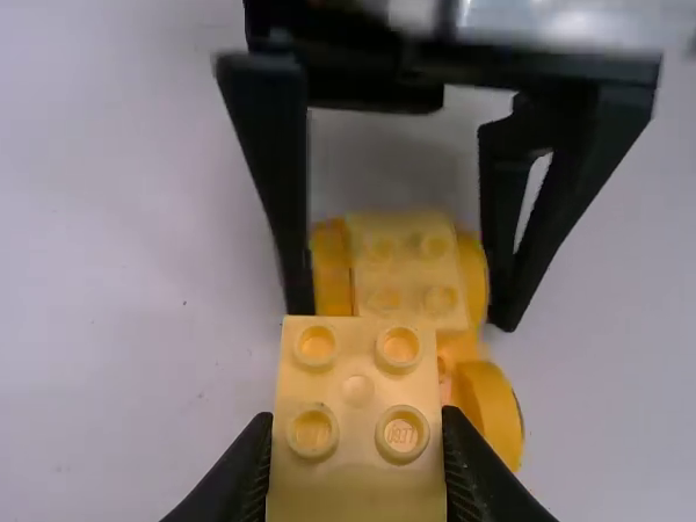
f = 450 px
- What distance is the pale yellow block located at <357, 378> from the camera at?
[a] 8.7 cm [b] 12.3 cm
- [a] 8.7 cm
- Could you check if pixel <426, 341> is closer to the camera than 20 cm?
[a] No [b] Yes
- [b] Yes
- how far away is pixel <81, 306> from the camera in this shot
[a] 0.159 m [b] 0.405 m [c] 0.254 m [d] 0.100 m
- [a] 0.159 m
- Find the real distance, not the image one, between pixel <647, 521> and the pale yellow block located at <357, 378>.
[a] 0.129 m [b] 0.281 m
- [a] 0.129 m
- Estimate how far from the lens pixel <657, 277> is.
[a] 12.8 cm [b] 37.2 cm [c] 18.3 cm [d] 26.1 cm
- [c] 18.3 cm
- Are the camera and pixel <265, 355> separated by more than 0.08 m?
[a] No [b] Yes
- [b] Yes
